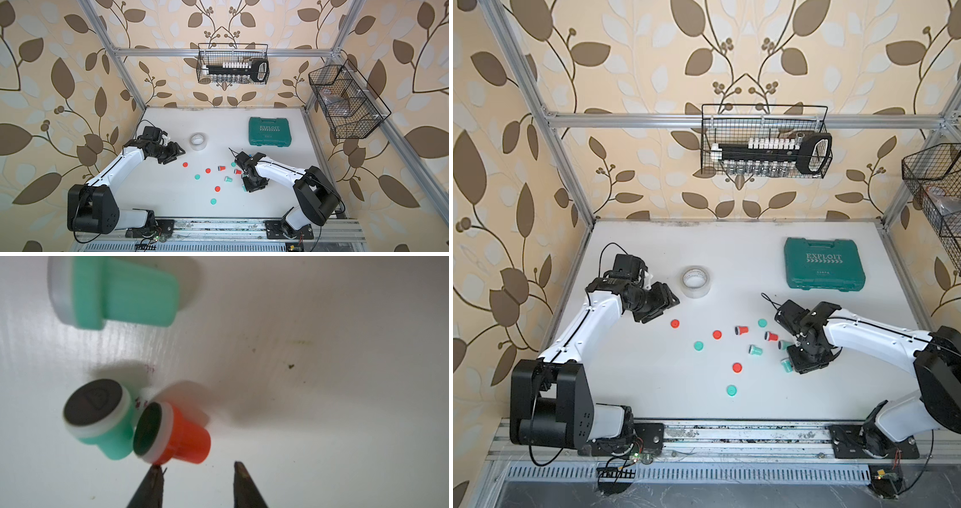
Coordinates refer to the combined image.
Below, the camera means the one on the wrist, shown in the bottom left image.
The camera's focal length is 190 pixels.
Q: Check whether the teal stamp at [99, 417] sits less than 0.03 m away from the jaw tips.
A: no
Q: In the wrist camera image, what side-to-side and up-down translation aligns the tool tip with the red stamp at [180, 435]?
A: left: 0.009 m; up: 0.020 m
Q: Along the direction of approach, how far does the red stamp at [180, 435] lie ahead of the tips?
A: about 0.005 m
